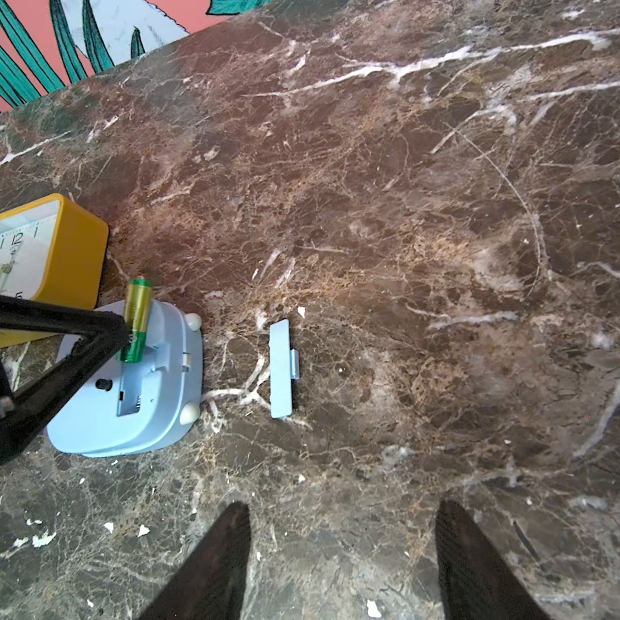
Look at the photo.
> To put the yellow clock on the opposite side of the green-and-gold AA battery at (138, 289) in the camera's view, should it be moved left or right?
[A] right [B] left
[A]
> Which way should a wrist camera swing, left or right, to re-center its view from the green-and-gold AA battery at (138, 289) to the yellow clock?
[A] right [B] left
[B]
